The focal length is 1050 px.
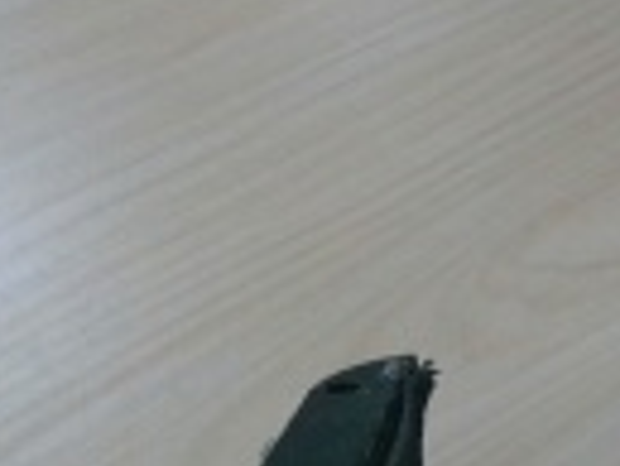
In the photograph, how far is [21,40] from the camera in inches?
15.36

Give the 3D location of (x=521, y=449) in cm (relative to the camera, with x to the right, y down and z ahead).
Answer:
(4.7, 4.8, 22.6)

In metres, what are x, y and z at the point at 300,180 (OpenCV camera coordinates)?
(-0.001, -0.014, 0.311)

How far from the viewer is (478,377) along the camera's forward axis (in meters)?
0.244

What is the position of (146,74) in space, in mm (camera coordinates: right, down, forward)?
(-49, -49, 364)

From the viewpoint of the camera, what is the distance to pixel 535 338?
0.250 m

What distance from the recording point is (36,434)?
0.840 feet

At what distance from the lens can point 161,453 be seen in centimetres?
24.5

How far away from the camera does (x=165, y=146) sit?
0.333 metres

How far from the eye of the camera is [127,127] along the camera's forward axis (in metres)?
0.344

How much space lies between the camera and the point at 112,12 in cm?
39.7

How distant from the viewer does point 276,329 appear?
268 mm
